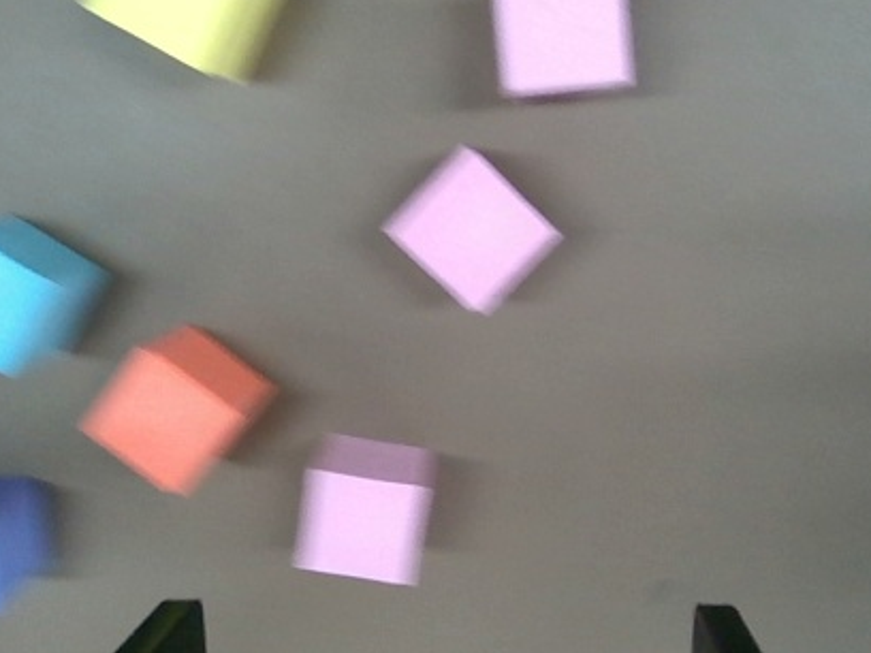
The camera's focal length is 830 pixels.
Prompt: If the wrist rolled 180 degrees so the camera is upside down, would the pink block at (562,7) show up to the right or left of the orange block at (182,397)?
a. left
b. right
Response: a

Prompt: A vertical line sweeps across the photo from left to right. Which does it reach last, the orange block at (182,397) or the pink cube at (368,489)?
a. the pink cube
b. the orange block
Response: a

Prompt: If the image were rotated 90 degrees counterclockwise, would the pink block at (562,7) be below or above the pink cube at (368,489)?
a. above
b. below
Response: a

